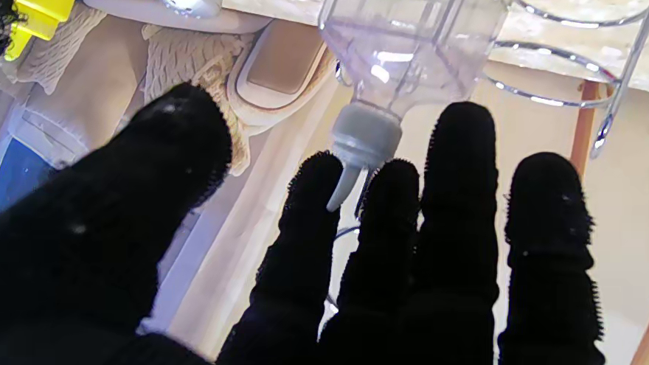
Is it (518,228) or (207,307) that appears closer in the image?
(518,228)

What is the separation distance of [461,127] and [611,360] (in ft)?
0.94

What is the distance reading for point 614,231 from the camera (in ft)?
1.00

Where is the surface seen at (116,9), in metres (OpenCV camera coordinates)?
(-0.345, -0.286, 0.672)

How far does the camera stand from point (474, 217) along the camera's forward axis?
110 millimetres

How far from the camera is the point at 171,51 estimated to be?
1.897 ft

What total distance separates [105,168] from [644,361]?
0.36m

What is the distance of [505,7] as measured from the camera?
129 mm

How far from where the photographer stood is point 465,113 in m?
0.11

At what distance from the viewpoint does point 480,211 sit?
4.32 inches

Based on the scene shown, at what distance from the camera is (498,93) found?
0.37 meters

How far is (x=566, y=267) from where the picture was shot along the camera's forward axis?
104mm

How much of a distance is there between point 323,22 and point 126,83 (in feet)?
1.94

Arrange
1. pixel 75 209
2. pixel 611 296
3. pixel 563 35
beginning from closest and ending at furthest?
1. pixel 75 209
2. pixel 563 35
3. pixel 611 296

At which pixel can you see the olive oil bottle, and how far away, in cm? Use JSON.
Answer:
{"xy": [416, 5], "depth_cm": 10.5}

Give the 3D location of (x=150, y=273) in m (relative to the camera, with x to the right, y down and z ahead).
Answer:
(-0.028, 0.015, 0.066)

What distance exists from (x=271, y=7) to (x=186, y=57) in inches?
6.79

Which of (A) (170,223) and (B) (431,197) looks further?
(B) (431,197)
